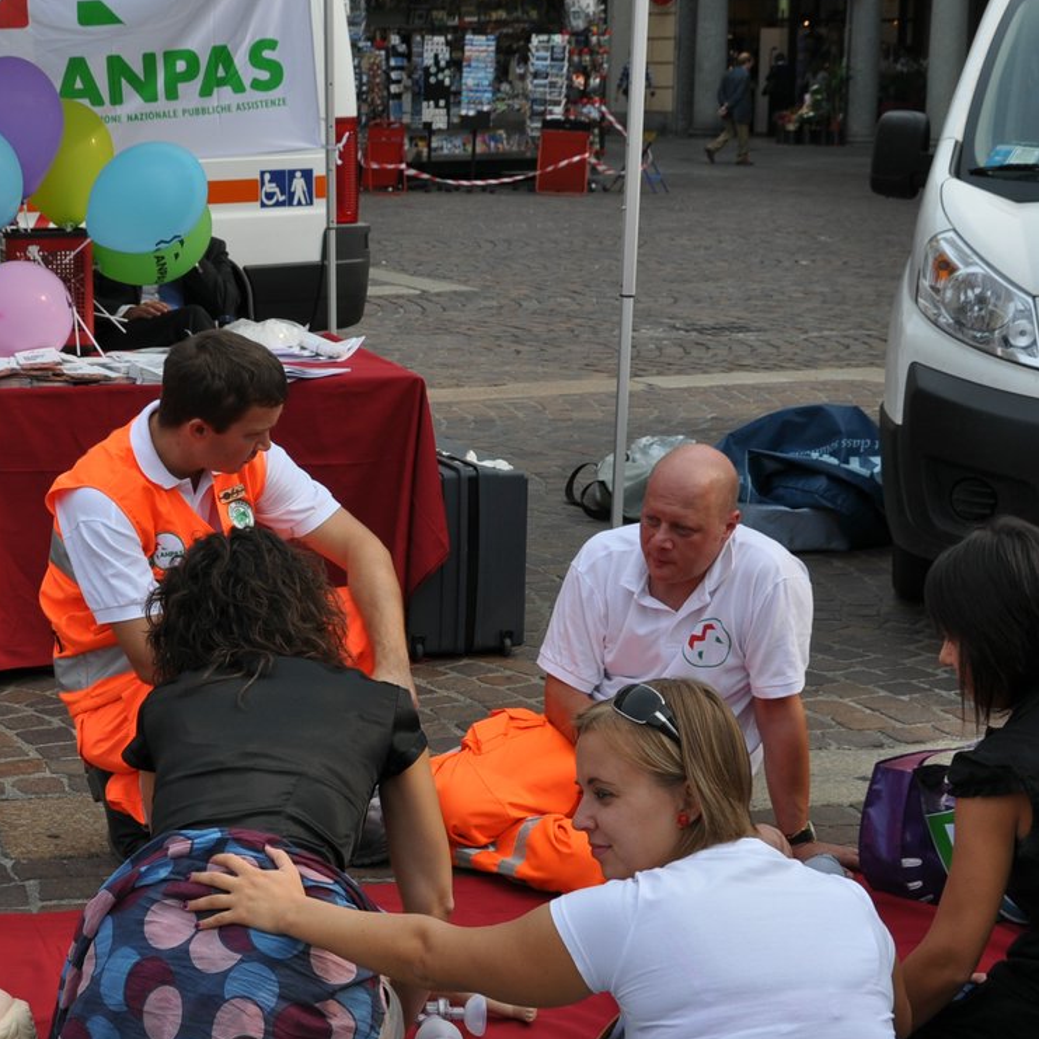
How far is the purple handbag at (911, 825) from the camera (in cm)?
451.6
